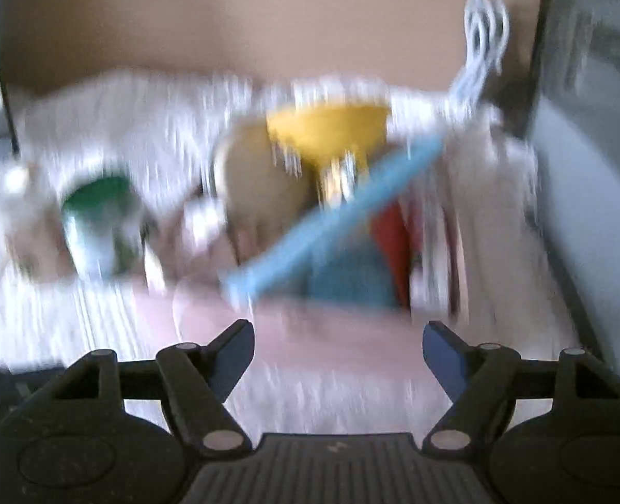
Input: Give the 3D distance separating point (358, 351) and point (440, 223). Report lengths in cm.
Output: 10.8
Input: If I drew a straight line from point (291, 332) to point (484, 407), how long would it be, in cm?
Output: 13.5
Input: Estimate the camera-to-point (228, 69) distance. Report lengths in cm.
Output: 38.5
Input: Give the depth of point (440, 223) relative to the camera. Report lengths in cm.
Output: 24.6
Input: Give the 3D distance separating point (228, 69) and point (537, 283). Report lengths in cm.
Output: 37.1
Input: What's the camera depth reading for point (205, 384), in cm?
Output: 7.6
